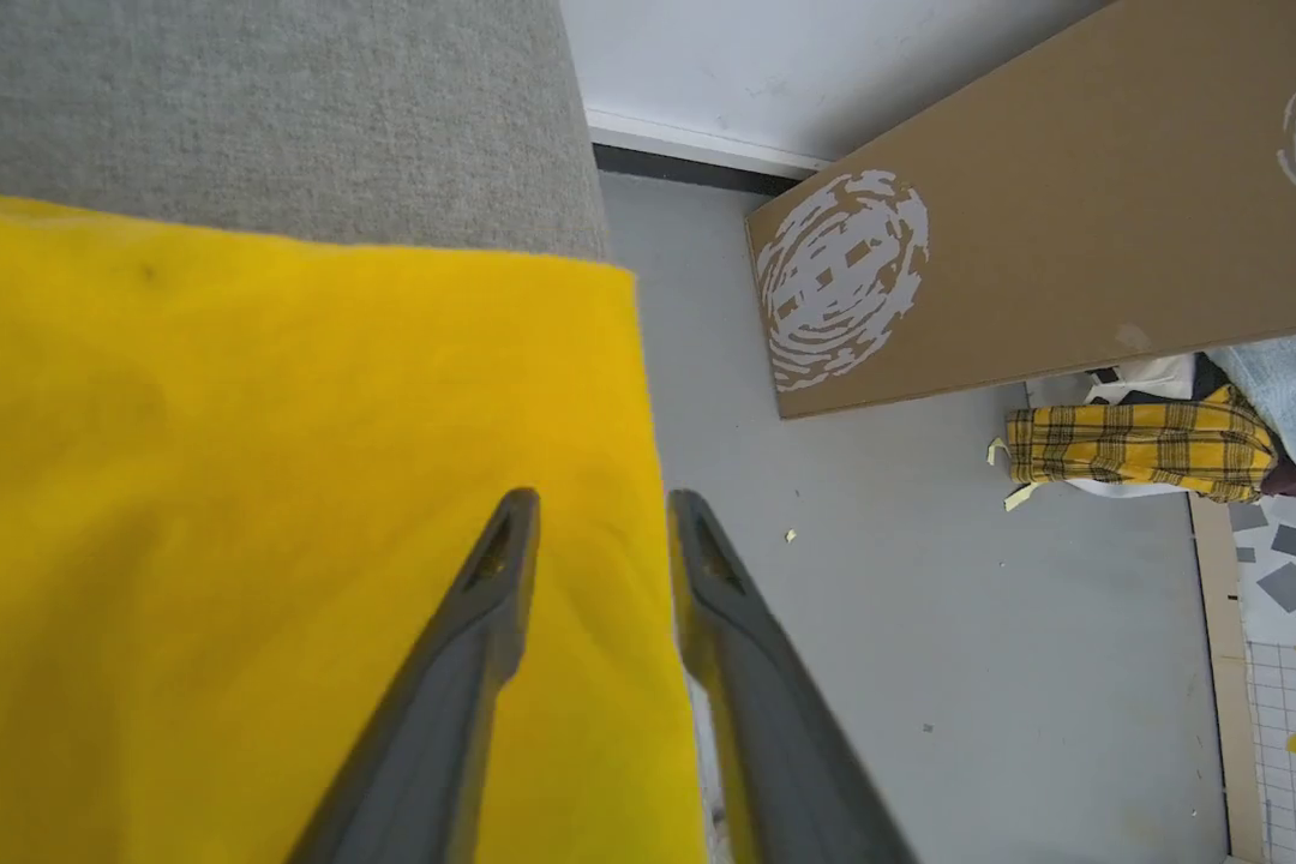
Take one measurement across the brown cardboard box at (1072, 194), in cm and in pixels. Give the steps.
Physical size ≈ 24.8 cm
Edges: (1047, 42), (1102, 365)
Apparent size = √((1102 - 1047)² + (365 - 42)²) = 328 px
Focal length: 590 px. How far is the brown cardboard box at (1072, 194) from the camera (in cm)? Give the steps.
Distance from the camera = focal length × physical size / apparent size = 590 × 24.8 / 328 = 44.6 cm
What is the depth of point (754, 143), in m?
0.60
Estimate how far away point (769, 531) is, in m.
0.63
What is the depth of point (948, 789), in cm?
70.6
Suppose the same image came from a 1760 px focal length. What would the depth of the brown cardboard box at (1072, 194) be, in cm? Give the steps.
Distance from the camera = focal length × physical size / apparent size = 1760 × 24.8 / 328 = 133.1 cm
